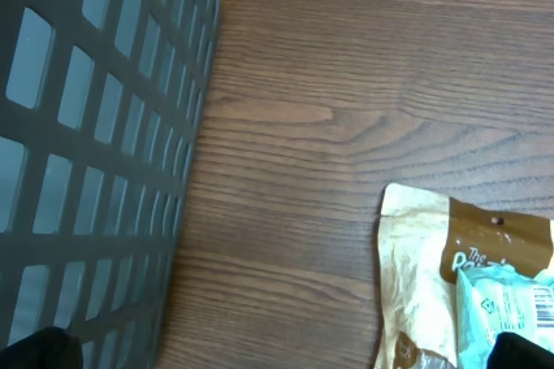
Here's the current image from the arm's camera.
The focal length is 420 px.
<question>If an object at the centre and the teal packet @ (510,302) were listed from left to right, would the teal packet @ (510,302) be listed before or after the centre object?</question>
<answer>after</answer>
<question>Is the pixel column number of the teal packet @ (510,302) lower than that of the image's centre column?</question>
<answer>no</answer>
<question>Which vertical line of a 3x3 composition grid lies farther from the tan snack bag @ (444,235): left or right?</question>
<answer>left</answer>
